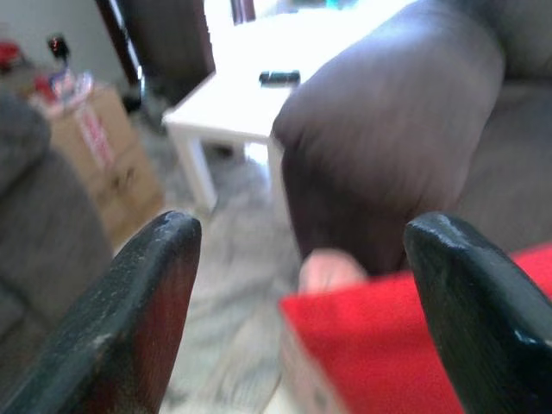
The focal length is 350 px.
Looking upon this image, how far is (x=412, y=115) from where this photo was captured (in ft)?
1.491

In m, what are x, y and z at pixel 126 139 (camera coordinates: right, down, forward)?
(-0.425, -0.191, 0.975)

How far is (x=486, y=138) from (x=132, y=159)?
0.881 m

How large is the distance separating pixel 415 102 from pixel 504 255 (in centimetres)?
44.6

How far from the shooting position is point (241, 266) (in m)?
0.969

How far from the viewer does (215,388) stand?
0.760 meters

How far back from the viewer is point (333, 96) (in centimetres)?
46.3

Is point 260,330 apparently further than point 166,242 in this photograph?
Yes

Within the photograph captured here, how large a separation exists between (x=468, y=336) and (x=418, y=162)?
0.397 m

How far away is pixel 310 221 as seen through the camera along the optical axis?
0.613 metres

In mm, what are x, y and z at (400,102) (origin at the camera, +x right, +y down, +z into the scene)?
(160, -139, 458)

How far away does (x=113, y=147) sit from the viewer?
37.29 inches

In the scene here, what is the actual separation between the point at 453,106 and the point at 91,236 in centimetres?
73.4

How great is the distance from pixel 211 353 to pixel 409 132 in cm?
65.7

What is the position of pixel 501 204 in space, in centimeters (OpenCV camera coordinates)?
(30.9, -0.4, 48.2)

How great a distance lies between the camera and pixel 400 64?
0.511 metres

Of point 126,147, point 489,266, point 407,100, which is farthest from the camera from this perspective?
point 126,147

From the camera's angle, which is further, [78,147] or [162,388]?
[78,147]

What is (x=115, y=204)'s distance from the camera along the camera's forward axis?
1.000 metres

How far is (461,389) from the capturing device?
7.4 cm

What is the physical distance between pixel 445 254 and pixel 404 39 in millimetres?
604

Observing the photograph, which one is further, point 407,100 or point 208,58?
point 208,58

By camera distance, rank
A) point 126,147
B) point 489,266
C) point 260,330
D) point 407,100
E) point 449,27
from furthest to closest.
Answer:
point 126,147 → point 260,330 → point 449,27 → point 407,100 → point 489,266
